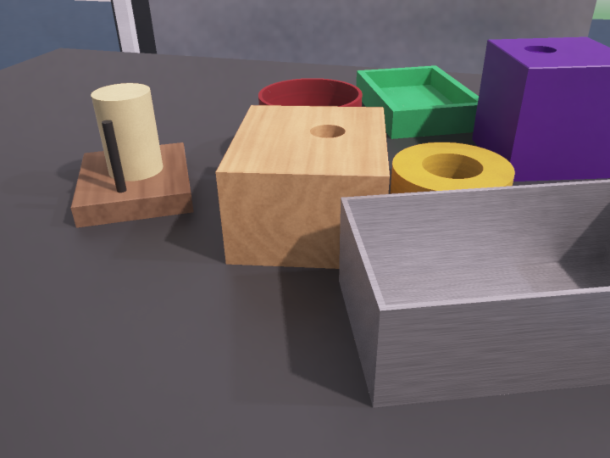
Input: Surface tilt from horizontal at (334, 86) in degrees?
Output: 90
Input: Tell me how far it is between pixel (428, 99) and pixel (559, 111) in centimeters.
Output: 14.2
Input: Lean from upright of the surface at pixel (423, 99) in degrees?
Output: 90
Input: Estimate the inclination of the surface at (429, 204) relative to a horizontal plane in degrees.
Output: 90
